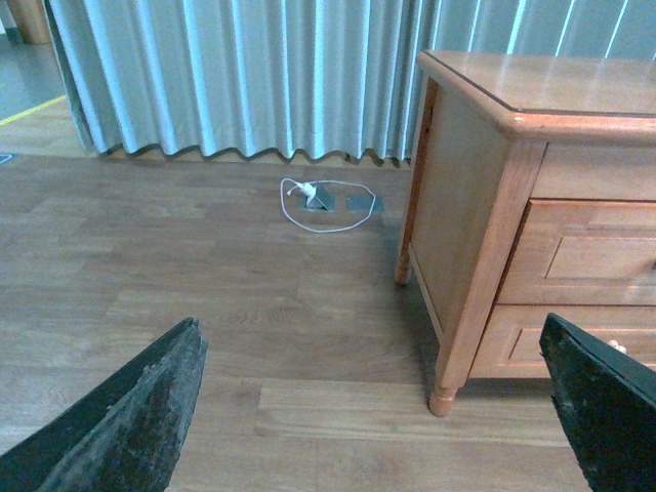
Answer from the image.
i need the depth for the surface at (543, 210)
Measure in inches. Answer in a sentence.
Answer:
The camera is separated from the surface at (543, 210) by 17.7 inches.
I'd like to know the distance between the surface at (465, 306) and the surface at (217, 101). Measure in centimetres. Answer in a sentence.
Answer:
The segment joining the surface at (465, 306) and the surface at (217, 101) has a length of 128.8 centimetres.
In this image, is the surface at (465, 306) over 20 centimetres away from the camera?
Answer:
Yes.
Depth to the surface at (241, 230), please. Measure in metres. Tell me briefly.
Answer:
The surface at (241, 230) sits 1.189 metres from the camera.
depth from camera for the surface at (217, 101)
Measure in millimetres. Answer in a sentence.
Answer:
The camera sees the surface at (217, 101) at a depth of 1497 millimetres.
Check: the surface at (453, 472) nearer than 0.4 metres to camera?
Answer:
No.
